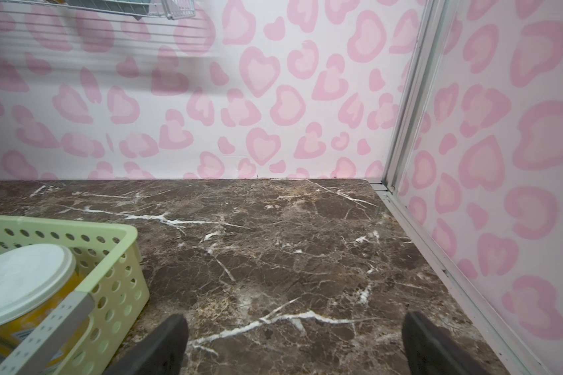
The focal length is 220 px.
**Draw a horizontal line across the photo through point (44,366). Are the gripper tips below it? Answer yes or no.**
No.

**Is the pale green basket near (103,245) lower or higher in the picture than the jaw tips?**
Higher.

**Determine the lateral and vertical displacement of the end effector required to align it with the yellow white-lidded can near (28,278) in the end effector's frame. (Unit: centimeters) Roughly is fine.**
Left: 19 cm, down: 3 cm.

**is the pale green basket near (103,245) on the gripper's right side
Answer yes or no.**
No.

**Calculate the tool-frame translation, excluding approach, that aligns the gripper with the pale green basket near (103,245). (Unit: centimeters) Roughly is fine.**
Left: 18 cm, down: 4 cm.

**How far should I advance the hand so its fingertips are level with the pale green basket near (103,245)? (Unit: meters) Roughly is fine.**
About 0.10 m.

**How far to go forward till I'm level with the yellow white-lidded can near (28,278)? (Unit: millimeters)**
About 56 mm.

